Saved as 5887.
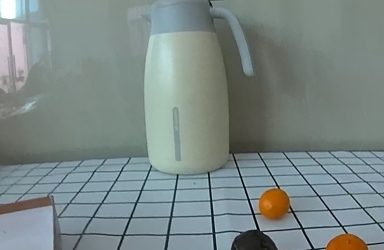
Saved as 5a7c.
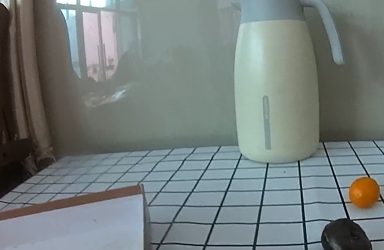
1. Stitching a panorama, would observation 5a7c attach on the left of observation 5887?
yes
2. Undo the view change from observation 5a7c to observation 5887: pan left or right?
left
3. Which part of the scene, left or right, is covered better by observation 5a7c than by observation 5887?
left
